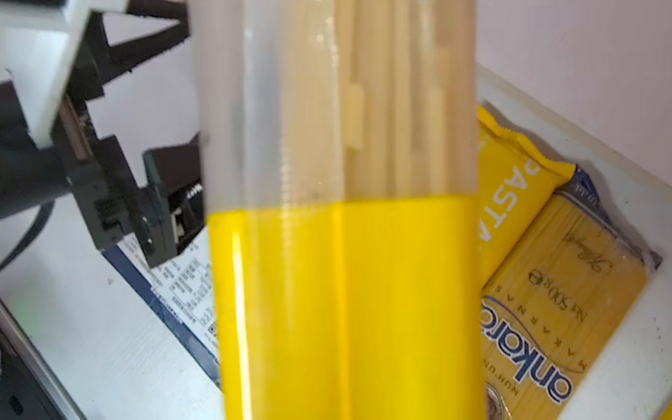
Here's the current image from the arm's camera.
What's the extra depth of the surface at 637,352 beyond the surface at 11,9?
By about 0.179 m.
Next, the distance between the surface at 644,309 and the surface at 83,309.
roughly 0.435 m
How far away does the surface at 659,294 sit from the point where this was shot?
Somewhere near 0.350 m.
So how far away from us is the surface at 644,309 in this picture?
It's roughly 0.350 m from the lens.
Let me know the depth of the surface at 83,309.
The surface at 83,309 sits about 0.430 m away.
